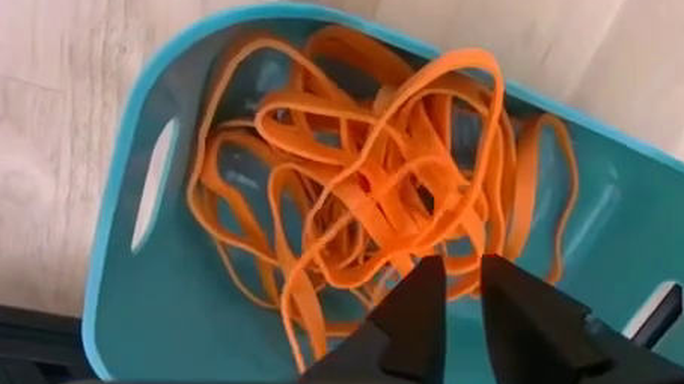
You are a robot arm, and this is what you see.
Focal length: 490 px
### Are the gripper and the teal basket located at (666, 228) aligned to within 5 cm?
No

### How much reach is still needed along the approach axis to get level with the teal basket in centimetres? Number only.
4.1

